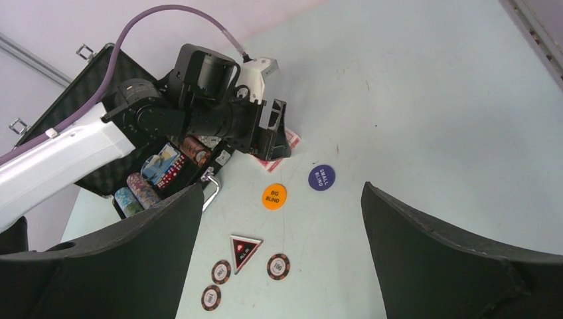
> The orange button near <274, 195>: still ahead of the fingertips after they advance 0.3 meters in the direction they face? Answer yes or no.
no
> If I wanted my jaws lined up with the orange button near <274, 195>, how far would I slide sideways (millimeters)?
left by 15
